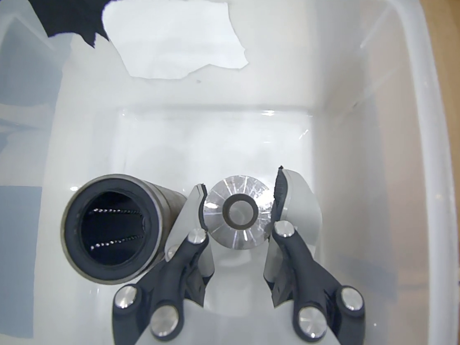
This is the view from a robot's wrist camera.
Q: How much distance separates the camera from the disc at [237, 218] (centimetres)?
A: 11.1 centimetres
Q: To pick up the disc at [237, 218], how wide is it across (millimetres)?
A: 38 millimetres
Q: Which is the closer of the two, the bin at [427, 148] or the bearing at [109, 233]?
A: the bin
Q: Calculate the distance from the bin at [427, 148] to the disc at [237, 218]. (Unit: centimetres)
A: 8.9 centimetres
